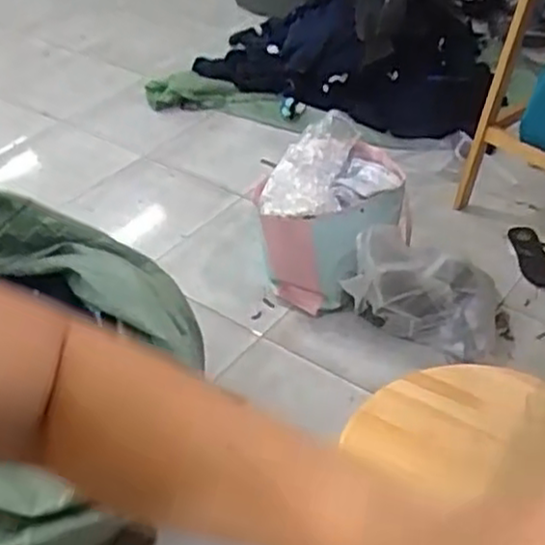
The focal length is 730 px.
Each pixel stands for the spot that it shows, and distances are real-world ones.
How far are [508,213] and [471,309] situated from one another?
568 mm

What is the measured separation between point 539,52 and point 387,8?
0.603 metres

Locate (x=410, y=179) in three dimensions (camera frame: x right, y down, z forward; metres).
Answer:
(0.409, -0.274, 2.161)

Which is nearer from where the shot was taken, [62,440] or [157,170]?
[62,440]

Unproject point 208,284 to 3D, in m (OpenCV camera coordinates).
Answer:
(-0.166, 0.031, 1.936)

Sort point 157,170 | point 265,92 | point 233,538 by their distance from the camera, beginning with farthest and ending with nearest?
point 265,92 → point 157,170 → point 233,538

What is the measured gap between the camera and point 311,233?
1.618 metres

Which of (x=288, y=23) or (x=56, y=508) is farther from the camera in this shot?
(x=288, y=23)

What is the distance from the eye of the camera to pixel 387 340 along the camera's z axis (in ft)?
5.434

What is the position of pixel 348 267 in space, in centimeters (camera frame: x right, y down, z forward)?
(16.9, -1.1, 161.4)

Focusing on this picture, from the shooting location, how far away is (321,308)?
5.814 feet

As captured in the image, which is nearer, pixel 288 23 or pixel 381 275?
pixel 381 275

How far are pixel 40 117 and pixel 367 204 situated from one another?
63.63 inches

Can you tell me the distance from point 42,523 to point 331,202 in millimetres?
917

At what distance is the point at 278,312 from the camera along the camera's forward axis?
1763 millimetres

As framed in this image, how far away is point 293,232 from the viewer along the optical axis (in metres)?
1.648

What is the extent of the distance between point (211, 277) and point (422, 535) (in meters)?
1.722

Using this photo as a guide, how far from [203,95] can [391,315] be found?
4.047ft

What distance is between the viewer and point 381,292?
1.560m

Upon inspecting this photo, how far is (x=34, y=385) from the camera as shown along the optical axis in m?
0.345

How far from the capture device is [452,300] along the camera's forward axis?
5.047ft

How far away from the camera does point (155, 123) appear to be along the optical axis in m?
2.485

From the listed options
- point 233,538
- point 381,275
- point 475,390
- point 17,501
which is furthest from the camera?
point 381,275
